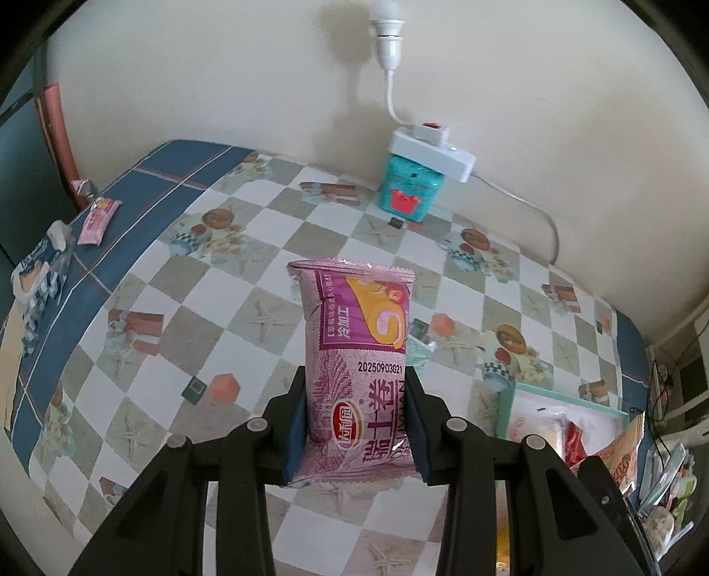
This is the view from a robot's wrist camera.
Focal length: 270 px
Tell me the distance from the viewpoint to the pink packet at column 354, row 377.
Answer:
3.8 inches
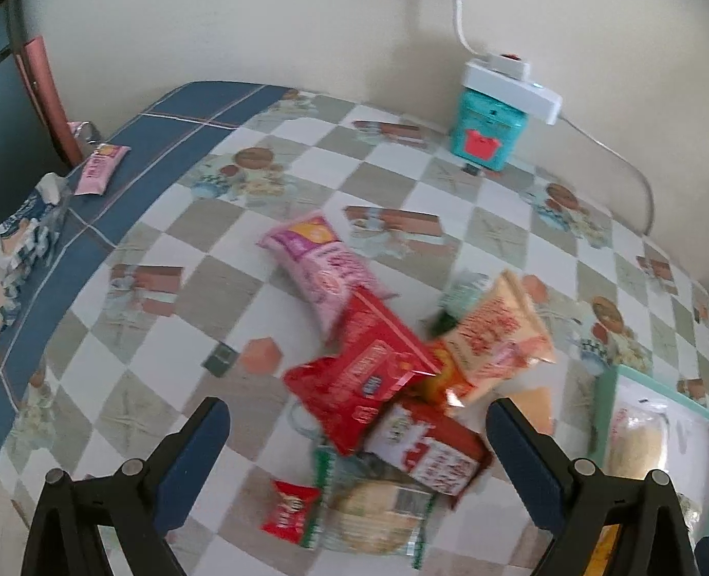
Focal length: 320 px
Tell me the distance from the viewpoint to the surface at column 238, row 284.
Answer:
9.8 inches
